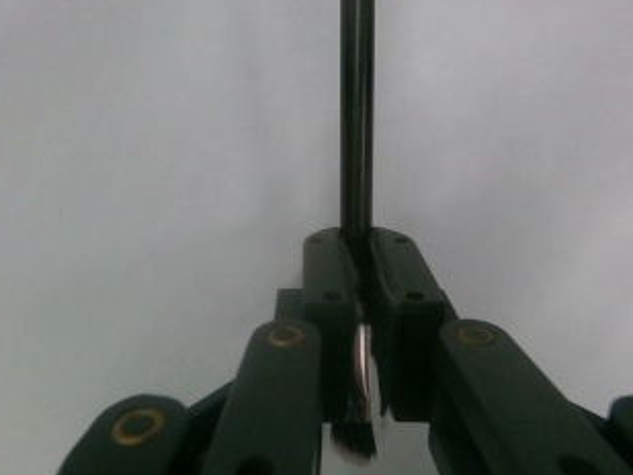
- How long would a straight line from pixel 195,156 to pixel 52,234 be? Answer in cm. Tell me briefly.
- approx 4.4 centimeters
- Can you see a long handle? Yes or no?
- Yes
